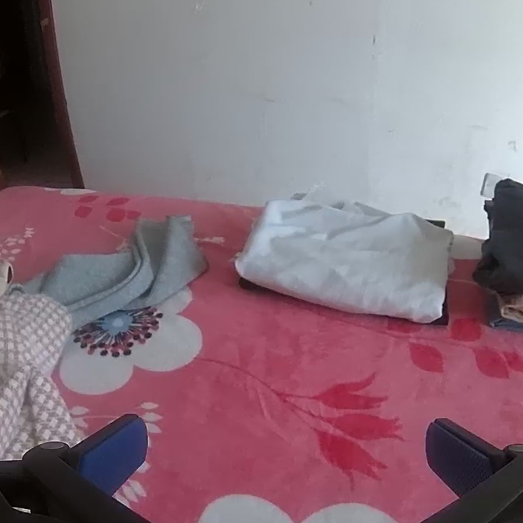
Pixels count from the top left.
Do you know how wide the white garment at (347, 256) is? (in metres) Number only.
0.297
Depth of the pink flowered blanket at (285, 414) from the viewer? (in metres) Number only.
0.466
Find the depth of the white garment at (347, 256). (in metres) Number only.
0.619
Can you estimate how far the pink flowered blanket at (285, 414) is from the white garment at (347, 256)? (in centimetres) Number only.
26.2
